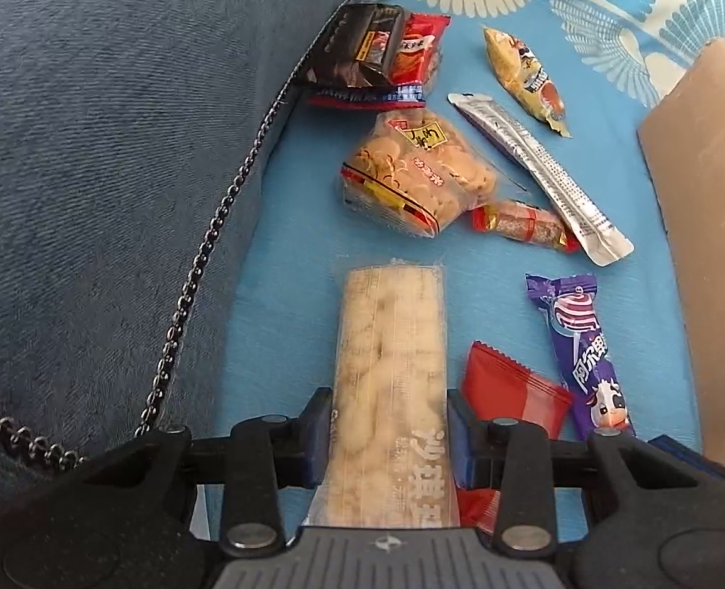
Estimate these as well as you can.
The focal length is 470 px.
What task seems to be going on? The gripper seems to be picking up a wrapped snack from among several others.
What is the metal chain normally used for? A chain like this is normally used as a strap or for decoration.
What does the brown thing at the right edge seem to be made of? It seems to be made of cardboard.
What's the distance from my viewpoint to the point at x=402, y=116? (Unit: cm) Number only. 23.2
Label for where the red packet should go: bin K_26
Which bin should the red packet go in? The red packet should go in bin K_26.
